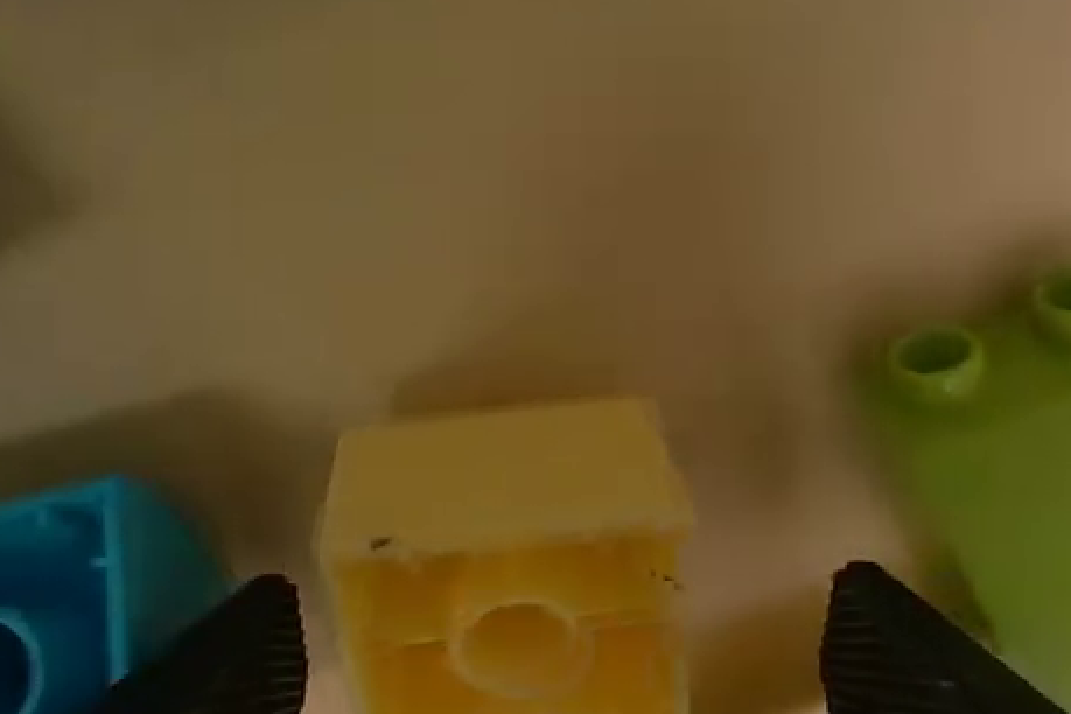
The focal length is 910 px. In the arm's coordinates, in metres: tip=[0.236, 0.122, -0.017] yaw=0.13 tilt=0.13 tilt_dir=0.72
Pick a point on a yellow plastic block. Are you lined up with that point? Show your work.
Yellow plastic block: at (523, 654)
Spot straight below the gripper: (568, 621)
Offset right in the picture ≈ -0.005 m
Offset up in the picture ≈ 0.002 m
Picture right, in the arm's axes = (cos(yaw), sin(yaw)) = (cos(0.13), sin(0.13)) = (0.992, 0.130)
Picture up, in the arm's axes = (-sin(yaw), cos(yaw)) = (-0.130, 0.992)
Move = offset right · picture right + offset up · picture up = -0.005 · (0.992, 0.130) + 0.002 · (-0.130, 0.992) = (-0.005, 0.001) m
Target = tip + move = (0.236, 0.122) + (-0.005, 0.001) = (0.231, 0.123) m
Length of the move = √((-0.005)² + 0.001²) = 0.005 m
Lined up (within 0.02 m)? 0.005 < 0.02, so yes
